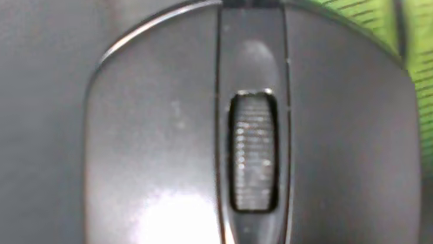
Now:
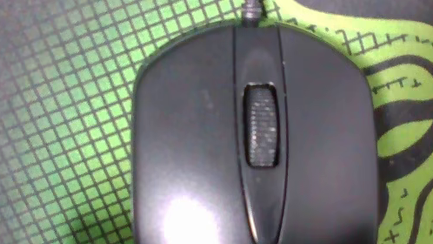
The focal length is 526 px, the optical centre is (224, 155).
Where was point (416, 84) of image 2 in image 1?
out of view
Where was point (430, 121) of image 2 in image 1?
out of view
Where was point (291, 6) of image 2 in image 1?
out of view
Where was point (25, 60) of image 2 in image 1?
out of view
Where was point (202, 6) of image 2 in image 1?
out of view
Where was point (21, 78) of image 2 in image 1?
out of view
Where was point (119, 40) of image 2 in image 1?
out of view
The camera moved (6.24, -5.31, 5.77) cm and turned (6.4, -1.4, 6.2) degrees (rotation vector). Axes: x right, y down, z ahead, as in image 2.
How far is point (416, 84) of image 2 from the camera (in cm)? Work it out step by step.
Match in image 1: out of view, so can't triangulate
Depth ~ 13.8 cm
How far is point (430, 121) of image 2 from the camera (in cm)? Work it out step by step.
Match in image 1: out of view, so can't triangulate
Depth ~ 14.0 cm
